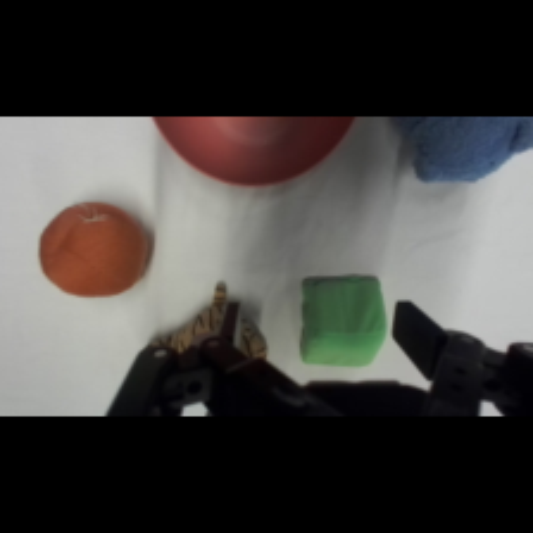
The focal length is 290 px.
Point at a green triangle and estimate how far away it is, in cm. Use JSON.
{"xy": [343, 317], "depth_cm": 29.0}
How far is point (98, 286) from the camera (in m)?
0.267
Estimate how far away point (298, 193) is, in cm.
30.1
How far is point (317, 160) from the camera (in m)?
0.239
